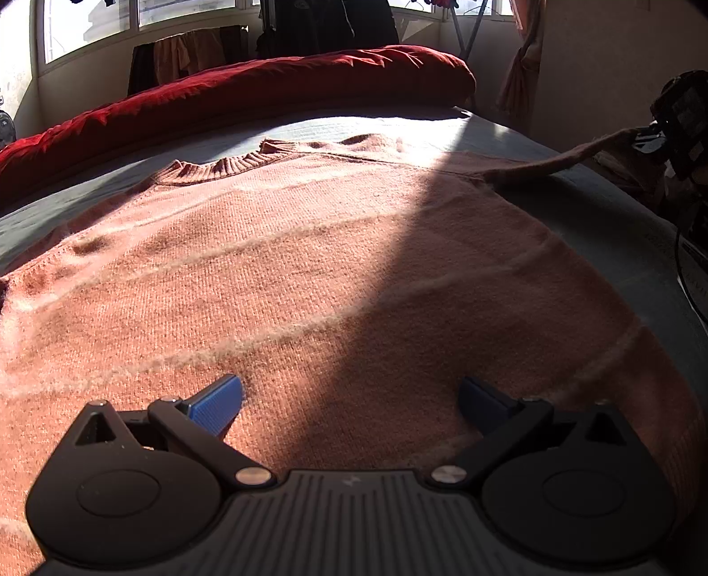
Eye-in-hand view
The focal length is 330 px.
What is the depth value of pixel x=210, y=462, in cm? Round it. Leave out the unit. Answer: 6
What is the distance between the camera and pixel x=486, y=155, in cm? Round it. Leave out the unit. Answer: 46
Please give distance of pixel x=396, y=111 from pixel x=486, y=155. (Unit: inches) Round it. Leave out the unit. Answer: 13
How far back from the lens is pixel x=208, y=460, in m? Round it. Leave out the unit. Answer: 0.06
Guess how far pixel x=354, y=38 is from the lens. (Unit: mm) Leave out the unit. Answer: 1312
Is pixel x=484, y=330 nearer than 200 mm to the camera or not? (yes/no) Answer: yes
